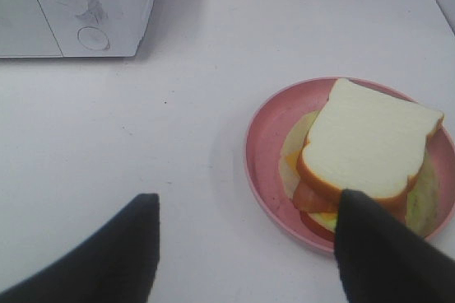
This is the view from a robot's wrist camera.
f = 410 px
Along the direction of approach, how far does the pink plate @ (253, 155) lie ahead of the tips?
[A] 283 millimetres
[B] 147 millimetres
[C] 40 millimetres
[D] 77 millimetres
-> A
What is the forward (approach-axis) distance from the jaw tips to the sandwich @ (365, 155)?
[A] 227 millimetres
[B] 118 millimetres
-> A
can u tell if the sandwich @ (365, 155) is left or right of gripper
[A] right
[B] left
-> A
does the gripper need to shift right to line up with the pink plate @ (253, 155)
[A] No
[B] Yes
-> B
